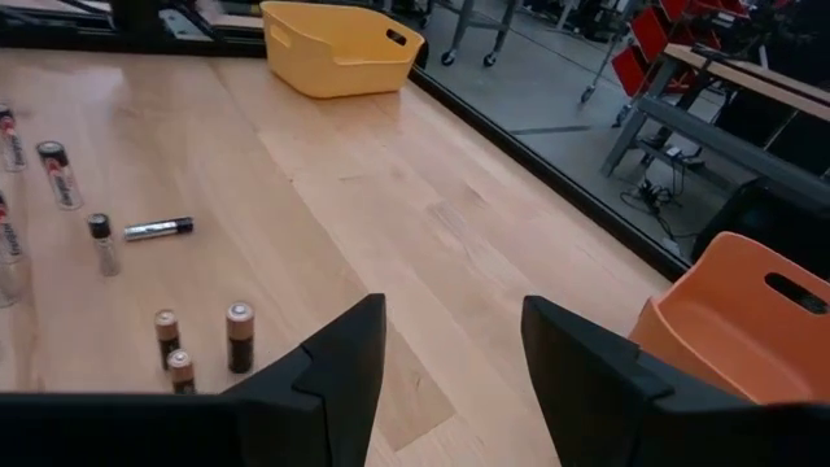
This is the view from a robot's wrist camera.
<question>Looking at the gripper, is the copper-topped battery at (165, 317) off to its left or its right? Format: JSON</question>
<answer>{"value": "left"}</answer>
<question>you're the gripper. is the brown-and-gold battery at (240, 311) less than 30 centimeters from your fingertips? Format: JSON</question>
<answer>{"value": true}</answer>
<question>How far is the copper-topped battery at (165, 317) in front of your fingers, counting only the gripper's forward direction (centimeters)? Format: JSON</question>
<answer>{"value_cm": 8.5}</answer>
